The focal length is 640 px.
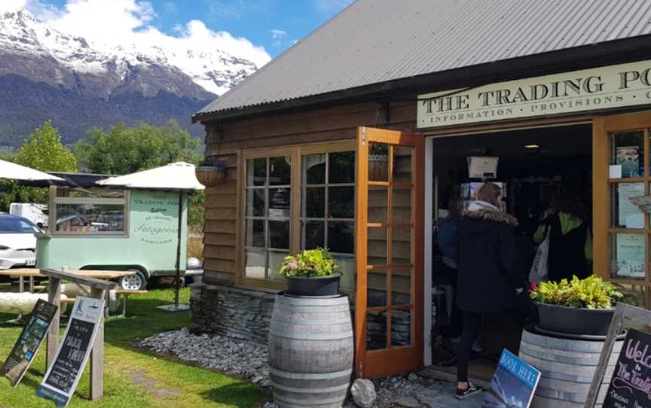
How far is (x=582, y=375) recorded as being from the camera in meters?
3.45

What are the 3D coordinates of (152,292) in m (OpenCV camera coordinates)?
(-3.51, 1.80, 12.95)

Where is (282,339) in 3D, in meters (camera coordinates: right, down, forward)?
(-0.33, 1.06, 4.98)

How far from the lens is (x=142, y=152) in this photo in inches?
2307

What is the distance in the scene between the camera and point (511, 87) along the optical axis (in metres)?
5.22

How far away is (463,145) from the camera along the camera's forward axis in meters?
9.23

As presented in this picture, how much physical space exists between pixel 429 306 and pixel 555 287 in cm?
224

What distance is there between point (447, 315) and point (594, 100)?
267 centimetres

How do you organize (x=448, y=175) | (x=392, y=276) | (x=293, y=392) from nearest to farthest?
(x=293, y=392)
(x=392, y=276)
(x=448, y=175)

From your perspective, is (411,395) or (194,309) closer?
(411,395)

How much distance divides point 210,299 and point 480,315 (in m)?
3.70

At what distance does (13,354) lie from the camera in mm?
5961

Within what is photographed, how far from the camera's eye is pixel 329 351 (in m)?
4.92

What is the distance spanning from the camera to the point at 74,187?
11.9 m

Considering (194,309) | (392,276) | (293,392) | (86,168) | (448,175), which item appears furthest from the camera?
(86,168)

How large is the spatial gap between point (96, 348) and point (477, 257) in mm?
3188

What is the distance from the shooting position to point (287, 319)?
16.5 ft

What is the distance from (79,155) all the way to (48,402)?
59.5m

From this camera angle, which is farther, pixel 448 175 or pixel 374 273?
pixel 448 175

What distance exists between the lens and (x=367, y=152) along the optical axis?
17.7 ft

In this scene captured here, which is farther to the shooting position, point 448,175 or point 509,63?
point 448,175

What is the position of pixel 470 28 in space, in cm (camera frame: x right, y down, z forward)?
(149, -180, 654)

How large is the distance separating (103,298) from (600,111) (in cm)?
421
